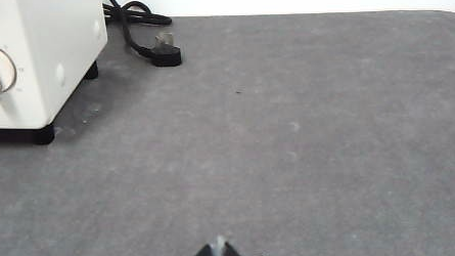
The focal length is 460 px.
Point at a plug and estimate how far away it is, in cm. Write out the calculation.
Position in the image: (166, 54)
Edge pixels: (152, 49), (179, 49)
Apparent span = 179 - 152 = 27 px
Actual span ≈ 3.3 cm
Depth = focal length * actual span / apparent span = 460 * 3.3 / 27 = 56.2 cm
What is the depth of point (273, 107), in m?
0.464
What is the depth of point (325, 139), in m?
0.409
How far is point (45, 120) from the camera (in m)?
0.372
